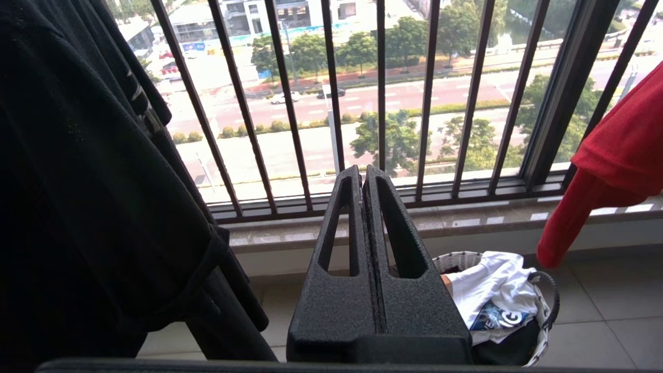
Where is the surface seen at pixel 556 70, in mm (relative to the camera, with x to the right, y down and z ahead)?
(641, -341, 948)

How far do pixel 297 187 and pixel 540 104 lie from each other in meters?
0.83

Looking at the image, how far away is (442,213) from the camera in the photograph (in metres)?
1.21

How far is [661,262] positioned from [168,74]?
1.84m

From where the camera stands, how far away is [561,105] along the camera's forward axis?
0.98m

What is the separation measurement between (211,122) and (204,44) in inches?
9.57

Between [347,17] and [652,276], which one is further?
[652,276]

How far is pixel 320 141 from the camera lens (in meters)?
1.09

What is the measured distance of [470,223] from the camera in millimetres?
1171

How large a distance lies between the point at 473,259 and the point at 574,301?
526 mm

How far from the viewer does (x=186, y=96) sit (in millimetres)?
992

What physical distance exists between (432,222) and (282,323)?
2.227 feet

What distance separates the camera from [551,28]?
88.1 centimetres

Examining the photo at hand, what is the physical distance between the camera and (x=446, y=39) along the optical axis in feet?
2.89

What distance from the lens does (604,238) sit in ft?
4.14

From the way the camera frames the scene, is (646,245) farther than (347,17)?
Yes

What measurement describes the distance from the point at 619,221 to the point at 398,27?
42.32 inches

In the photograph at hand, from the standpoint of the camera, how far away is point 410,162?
1.15m

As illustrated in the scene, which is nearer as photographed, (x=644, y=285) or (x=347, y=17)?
(x=347, y=17)

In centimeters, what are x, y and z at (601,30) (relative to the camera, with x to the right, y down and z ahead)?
(68.1, -40.4, 84.0)

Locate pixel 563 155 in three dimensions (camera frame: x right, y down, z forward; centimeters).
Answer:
(79.2, -12.0, 113.9)
